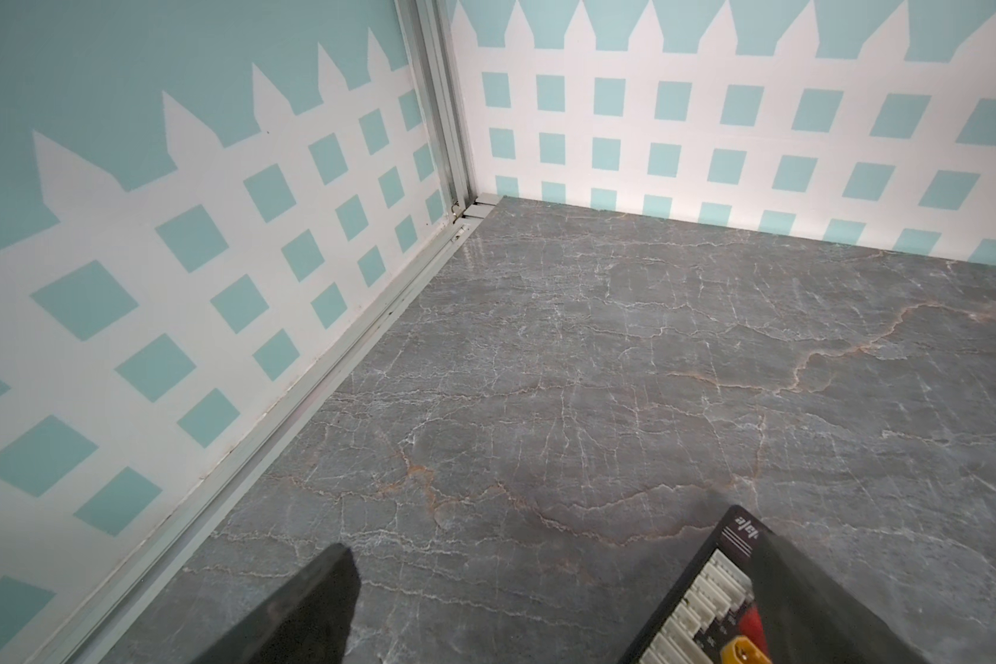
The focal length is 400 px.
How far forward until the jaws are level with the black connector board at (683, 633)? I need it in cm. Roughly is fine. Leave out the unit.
3
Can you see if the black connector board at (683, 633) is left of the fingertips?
No
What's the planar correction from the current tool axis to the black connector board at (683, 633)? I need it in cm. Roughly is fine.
5 right and 8 down
